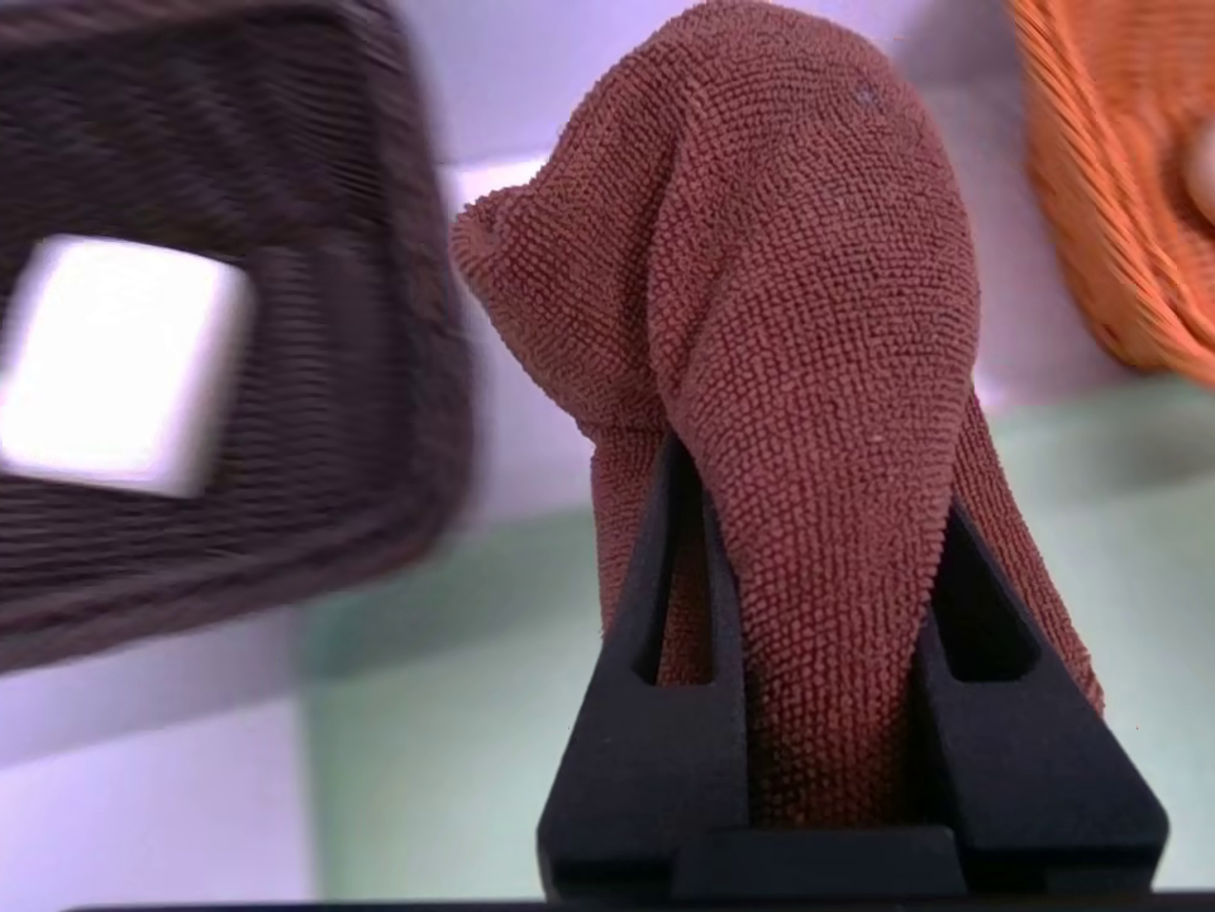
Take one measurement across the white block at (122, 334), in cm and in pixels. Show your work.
True size ~ 8.9 cm
Endpoints: (96, 486), (138, 243)
Size in pixels = sqrt((138 - 96)**2 + (486 - 243)**2) = 247 px
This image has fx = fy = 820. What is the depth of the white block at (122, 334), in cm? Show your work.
Depth = focal length * true size / size in pixels = 820 * 8.9 / 247 = 29.5 cm
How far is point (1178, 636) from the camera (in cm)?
30.6
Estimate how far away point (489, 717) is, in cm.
29.4
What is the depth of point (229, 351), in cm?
30.8
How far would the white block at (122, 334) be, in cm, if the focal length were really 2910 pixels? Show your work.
Depth = focal length * true size / size in pixels = 2910 * 8.9 / 247 = 104.9 cm
